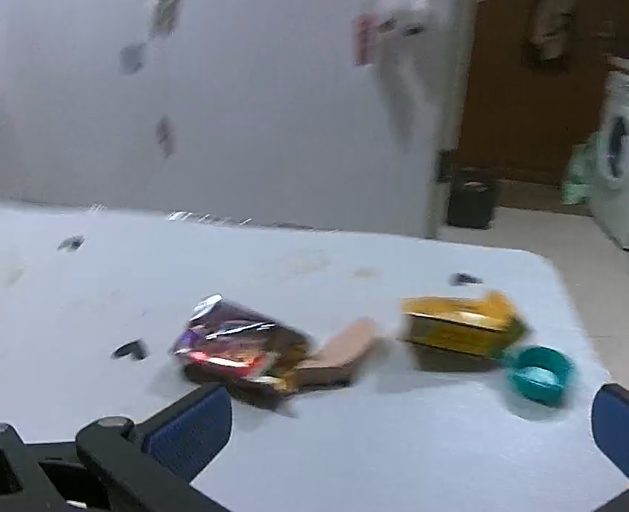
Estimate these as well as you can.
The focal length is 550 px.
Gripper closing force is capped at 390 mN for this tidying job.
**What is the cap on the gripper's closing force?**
390 mN

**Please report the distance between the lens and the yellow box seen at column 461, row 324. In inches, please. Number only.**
15.3

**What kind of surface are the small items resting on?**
A white tabletop

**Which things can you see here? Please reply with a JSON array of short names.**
["shiny foil wrapper", "tan block-like piece", "yellow box", "teal cap", "small dark bits", "white table", "gripper fingers", "dark bin-like object", "white front-loading machine", "brown door"]

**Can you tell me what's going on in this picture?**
A gripper is held over a white table scattered with a shiny wrapper, a tan piece, a yellow box and a teal cap, with a room visible behind.

